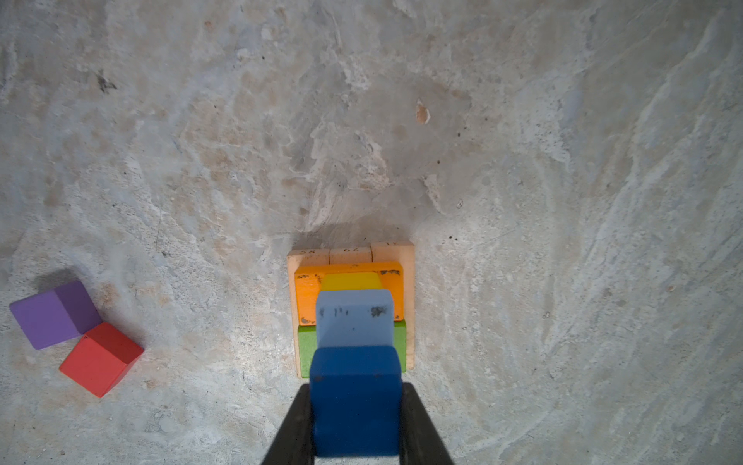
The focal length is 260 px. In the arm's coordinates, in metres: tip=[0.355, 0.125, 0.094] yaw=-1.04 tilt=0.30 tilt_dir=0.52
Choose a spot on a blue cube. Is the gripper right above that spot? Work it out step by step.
Blue cube: pixel (355, 407)
Spot straight below the gripper: (355, 400)
Error right in the picture ≈ 0.000 m
Error up in the picture ≈ 0.004 m
Picture right, in the arm's axes = (cos(yaw), sin(yaw)) = (cos(-1.04), sin(-1.04)) = (0.506, -0.862)
Picture up, in the arm's axes = (-sin(yaw), cos(yaw)) = (0.862, 0.506)
Move = error right * picture right + error up * picture up = 0.000 * (0.506, -0.862) + 0.004 * (0.862, 0.506) = (0.003, 0.002) m
Goal = tip + move = (0.355, 0.125) + (0.003, 0.002) = (0.358, 0.127) m
Length of the move = sqrt(0.003^2 + 0.002^2) = 0.004 m
Lined up (within 0.02 m)? 0.004 < 0.02, so yes
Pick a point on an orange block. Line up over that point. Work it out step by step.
Orange block: pixel (307, 298)
Spot straight below the gripper: (355, 400)
Error right in the picture ≈ -0.025 m
Error up in the picture ≈ 0.018 m
Picture right, in the arm's axes = (cos(yaw), sin(yaw)) = (cos(-1.04), sin(-1.04)) = (0.506, -0.862)
Picture up, in the arm's axes = (-sin(yaw), cos(yaw)) = (0.862, 0.506)
Move = error right * picture right + error up * picture up = -0.025 * (0.506, -0.862) + 0.018 * (0.862, 0.506) = (0.003, 0.031) m
Goal = tip + move = (0.355, 0.125) + (0.003, 0.031) = (0.358, 0.156) m
Length of the move = sqrt(0.003^2 + 0.031^2) = 0.031 m
Lined up before moving (within 0.02 m)? 0.031 >= 0.02, so no
